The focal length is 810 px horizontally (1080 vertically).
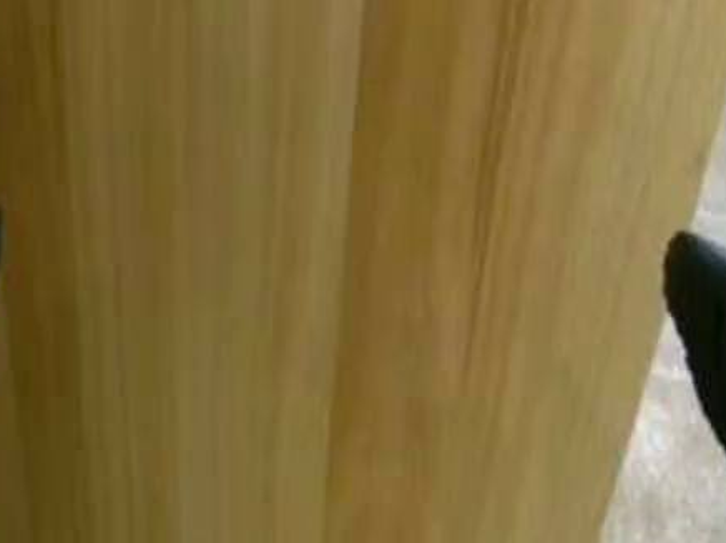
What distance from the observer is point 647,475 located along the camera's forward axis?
3.014 ft

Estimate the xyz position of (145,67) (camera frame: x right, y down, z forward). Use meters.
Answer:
(-0.066, -0.047, 0.239)

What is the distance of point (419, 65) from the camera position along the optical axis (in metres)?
0.213

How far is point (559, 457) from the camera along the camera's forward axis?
24.4 centimetres

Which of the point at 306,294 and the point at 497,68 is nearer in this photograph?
the point at 497,68

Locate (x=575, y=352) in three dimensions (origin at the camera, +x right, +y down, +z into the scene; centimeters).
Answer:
(5.7, 1.7, 22.9)

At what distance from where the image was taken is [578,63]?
20.0cm

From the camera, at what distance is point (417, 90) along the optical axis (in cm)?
21.6

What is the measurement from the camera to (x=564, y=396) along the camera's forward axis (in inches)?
9.27

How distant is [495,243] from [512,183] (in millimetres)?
14

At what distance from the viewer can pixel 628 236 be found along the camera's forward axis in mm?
211

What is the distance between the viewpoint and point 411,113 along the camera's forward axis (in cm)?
22.0

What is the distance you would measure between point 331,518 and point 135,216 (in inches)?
4.15

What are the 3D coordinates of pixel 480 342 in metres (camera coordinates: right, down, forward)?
(0.033, 0.015, 0.238)

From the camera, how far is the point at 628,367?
0.737 ft

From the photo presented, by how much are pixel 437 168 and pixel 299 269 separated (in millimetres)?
52

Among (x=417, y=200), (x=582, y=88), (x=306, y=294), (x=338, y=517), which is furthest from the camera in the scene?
(x=338, y=517)

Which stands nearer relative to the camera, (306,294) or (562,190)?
(562,190)

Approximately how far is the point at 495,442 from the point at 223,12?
0.124m

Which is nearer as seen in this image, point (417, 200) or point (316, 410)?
point (417, 200)

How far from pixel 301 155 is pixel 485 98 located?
5.5 centimetres

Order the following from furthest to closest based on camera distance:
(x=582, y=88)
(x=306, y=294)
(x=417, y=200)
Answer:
(x=306, y=294) > (x=417, y=200) > (x=582, y=88)

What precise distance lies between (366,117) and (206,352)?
9.5cm
